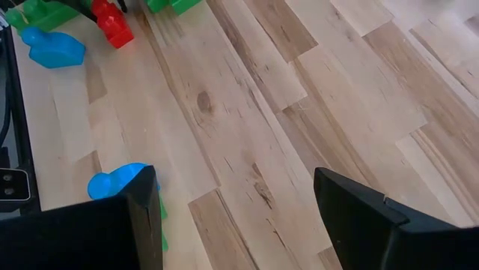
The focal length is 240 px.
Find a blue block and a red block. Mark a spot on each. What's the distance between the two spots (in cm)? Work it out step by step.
Blue block: pixel (57, 51), depth ~ 33.7 cm
Red block: pixel (112, 23), depth ~ 33.3 cm
Offset across the image ~ 8.8 cm
Depth offset = 33.7 - 33.3 = 0.4 cm
Total distance = sqrt(offset across the image**2 + depth offset**2) = sqrt(8.8**2 + 0.4**2) = 8.8 cm
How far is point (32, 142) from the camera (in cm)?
34.1
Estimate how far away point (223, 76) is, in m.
0.30
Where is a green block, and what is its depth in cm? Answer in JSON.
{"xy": [47, 15], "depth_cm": 37.9}
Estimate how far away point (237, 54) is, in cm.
30.8
